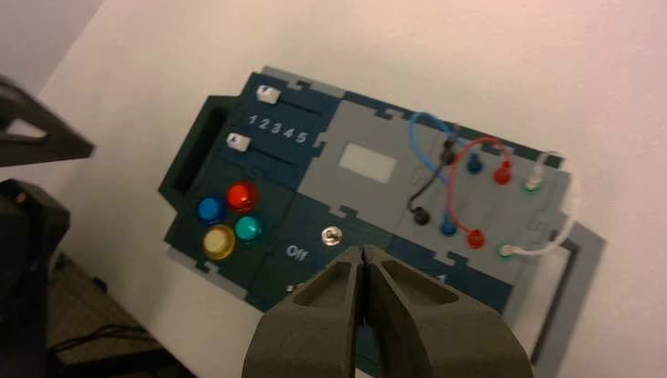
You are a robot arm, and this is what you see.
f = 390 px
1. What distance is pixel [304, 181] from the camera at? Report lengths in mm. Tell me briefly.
About 366 mm from the camera.
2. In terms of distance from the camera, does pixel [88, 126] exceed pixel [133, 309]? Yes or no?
Yes
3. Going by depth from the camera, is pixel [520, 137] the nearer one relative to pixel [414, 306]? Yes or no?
No
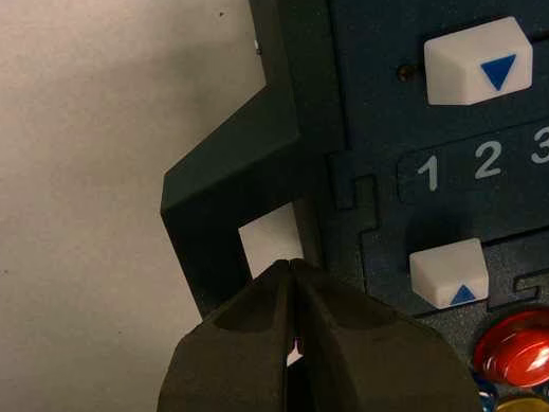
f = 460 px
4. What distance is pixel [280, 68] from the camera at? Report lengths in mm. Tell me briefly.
About 100 mm from the camera.
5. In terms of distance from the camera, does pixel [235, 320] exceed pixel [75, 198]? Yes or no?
No
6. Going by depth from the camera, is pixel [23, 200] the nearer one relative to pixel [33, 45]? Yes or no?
No
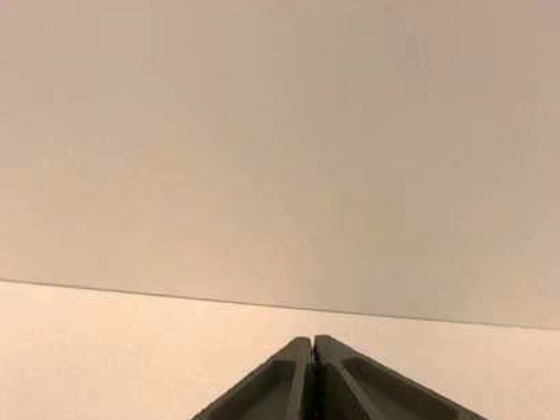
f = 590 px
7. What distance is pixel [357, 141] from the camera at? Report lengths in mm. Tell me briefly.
About 619 mm from the camera.
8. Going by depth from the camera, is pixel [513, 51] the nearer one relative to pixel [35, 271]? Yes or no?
Yes
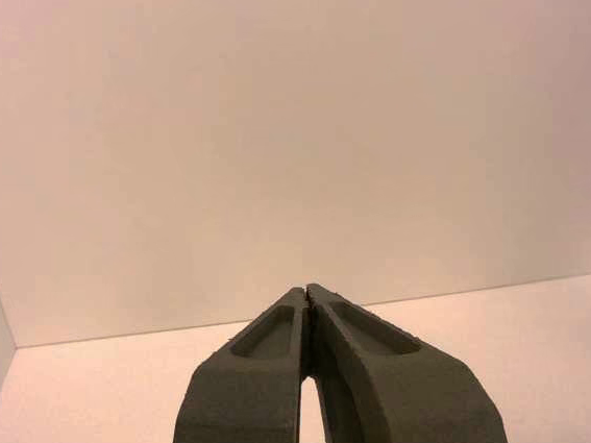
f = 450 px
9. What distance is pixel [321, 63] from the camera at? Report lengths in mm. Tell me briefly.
About 551 mm from the camera.
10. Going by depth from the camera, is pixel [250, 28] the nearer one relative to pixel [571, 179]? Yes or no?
Yes
